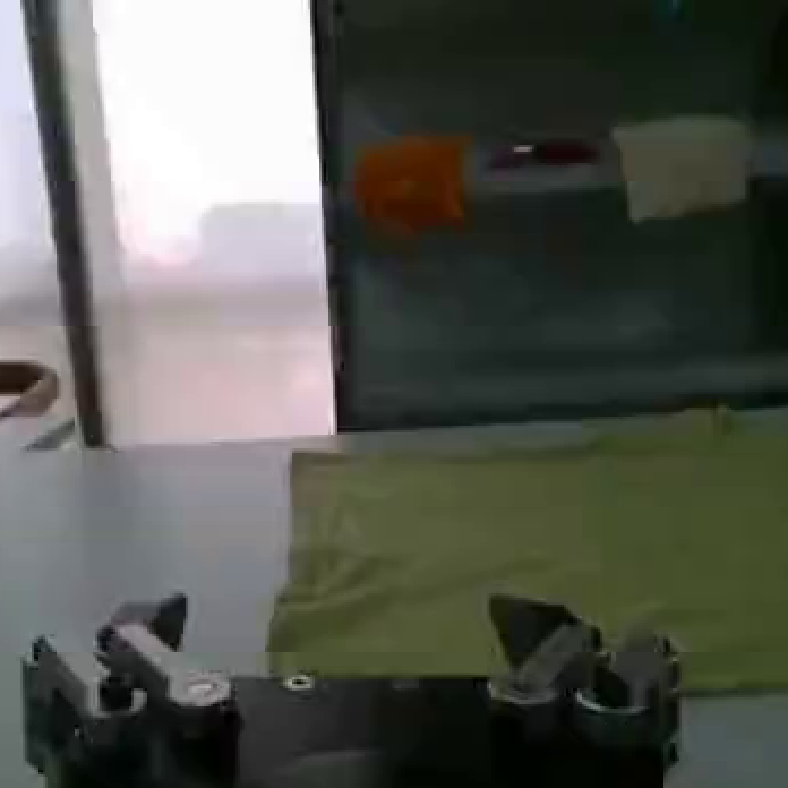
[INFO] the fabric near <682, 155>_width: 20.5 centimetres.
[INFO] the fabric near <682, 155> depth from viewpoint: 121.6 centimetres.
